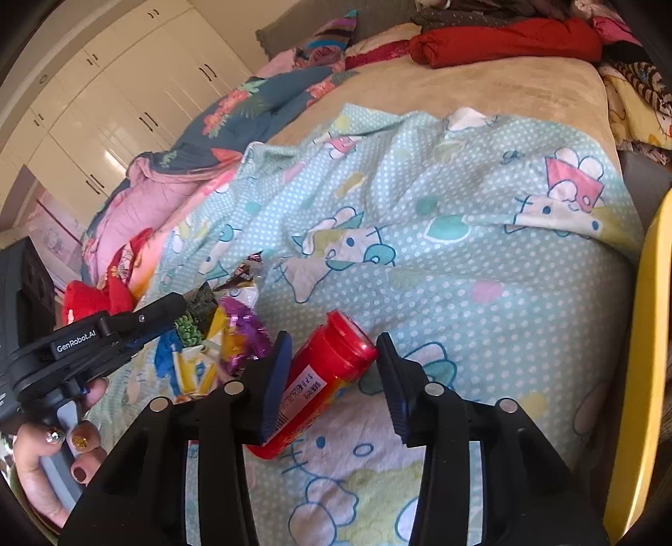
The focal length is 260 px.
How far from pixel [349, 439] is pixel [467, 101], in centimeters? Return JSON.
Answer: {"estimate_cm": 40.8}
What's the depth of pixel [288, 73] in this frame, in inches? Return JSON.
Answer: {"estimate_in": 27.6}
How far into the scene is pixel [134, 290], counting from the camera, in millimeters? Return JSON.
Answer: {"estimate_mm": 443}
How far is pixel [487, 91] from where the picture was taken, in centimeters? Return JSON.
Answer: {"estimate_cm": 26.0}
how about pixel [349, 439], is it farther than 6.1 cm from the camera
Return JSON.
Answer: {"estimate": true}
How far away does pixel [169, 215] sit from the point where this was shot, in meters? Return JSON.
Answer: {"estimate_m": 0.916}
